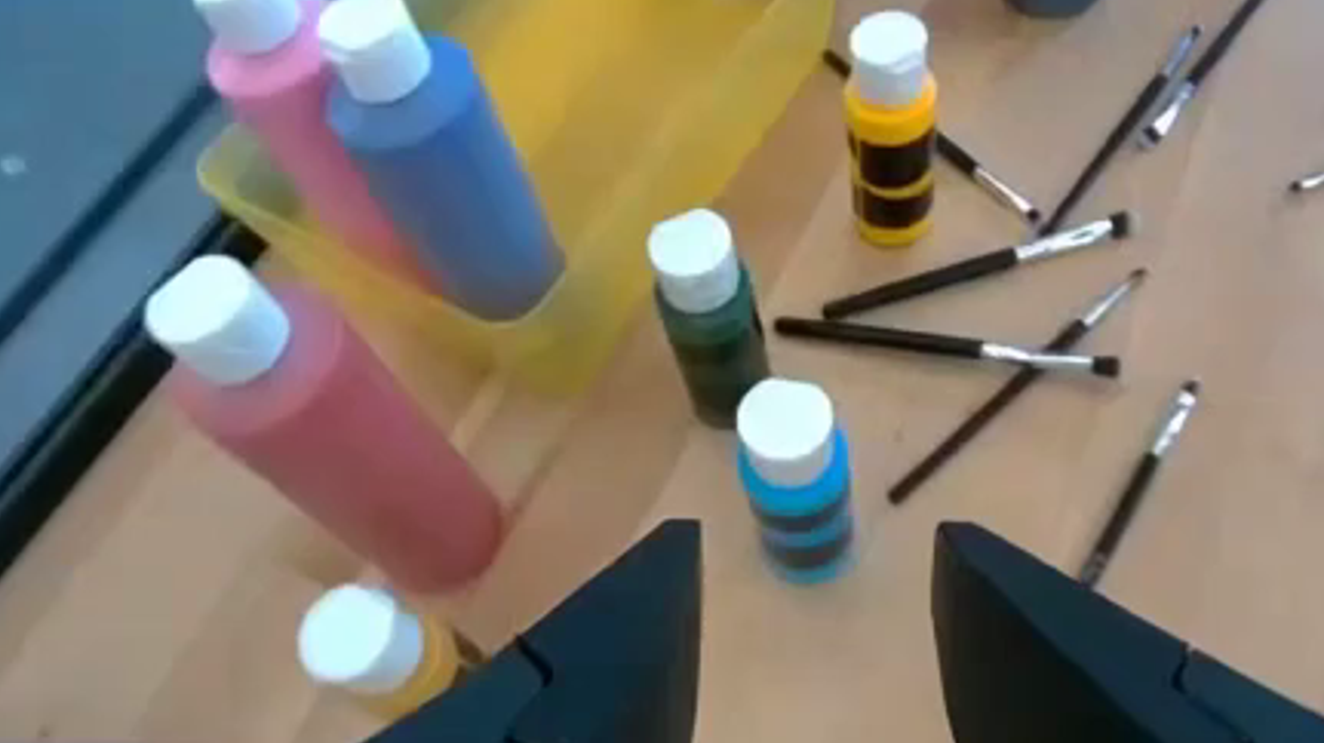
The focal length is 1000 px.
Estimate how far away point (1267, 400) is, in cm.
36.4
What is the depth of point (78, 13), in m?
2.036
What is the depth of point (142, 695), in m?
0.372
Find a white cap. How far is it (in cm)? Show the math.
Position in the image: (216, 320)
Edge pixels: (172, 276), (265, 369)
Apparent size = sqrt((265 - 172)^2 + (369 - 276)^2) = 132 px
Actual size: about 3.2 cm
Depth = focal length * actual size / apparent size = 1000 * 3.2 / 132 = 24.2 cm
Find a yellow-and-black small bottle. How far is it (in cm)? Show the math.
Position in the image: (892, 90)
Edge pixels: (849, 128), (935, 128)
Apparent size = 935 - 849 = 86 px
Actual size: about 3.2 cm
Depth = focal length * actual size / apparent size = 1000 * 3.2 / 86 = 37.2 cm
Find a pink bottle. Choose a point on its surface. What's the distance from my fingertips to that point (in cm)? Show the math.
Where the fingertips would meet: pixel (814, 564), depth: about 11.0 cm
Pink bottle: pixel (278, 382), depth: about 26.2 cm
Ahead = object depth - fingertip depth = 26.2 - 11.0 = 15.2 cm
Right of the fingertips: about -12.7 cm
Down from the fingertips: about -2.1 cm
Total distance = sqrt(ahead^2 + right^2 + down^2) = sqrt(15.2^2 + (-12.7)^2 + (-2.1)^2) = 19.9 cm
